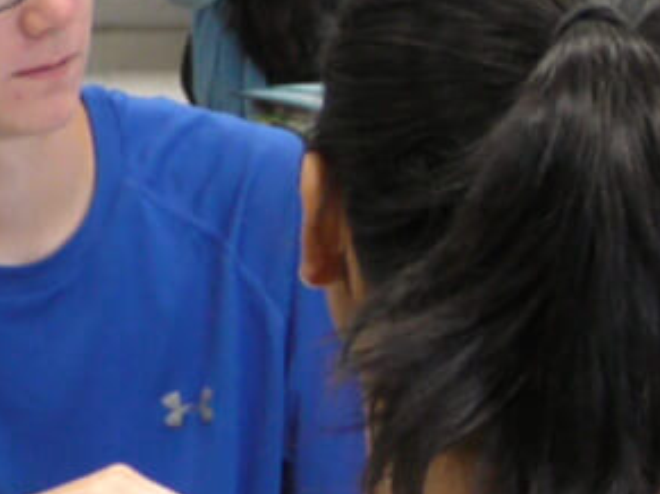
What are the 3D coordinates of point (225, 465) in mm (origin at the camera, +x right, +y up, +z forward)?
(-80, -168, 3202)

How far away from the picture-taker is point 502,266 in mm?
1770

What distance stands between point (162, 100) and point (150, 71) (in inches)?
171

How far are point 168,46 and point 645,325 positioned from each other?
598cm

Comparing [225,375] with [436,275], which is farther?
[225,375]

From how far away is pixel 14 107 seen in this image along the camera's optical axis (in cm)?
314

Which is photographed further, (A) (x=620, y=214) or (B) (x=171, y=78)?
(B) (x=171, y=78)

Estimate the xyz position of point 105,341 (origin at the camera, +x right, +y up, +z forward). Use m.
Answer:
(-0.17, -0.07, 3.16)

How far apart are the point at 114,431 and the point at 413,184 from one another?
1.31 m

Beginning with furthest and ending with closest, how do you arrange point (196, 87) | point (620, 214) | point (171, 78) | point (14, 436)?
point (171, 78), point (196, 87), point (14, 436), point (620, 214)

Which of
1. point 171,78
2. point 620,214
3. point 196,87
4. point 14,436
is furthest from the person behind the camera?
point 171,78

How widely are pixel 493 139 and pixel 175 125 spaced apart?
5.11 feet

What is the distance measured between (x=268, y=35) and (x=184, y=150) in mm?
2656

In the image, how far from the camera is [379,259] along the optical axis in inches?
77.0

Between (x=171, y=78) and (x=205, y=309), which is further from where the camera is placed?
(x=171, y=78)

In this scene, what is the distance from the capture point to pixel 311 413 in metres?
3.21

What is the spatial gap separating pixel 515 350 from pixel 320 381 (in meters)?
1.44

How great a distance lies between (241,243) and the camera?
127 inches

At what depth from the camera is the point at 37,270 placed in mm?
3134

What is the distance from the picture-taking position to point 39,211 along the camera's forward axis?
316 cm

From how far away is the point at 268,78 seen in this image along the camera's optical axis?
5949mm

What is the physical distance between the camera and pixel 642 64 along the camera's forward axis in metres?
1.76

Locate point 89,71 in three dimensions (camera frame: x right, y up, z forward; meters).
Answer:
(-0.44, 0.32, 7.65)
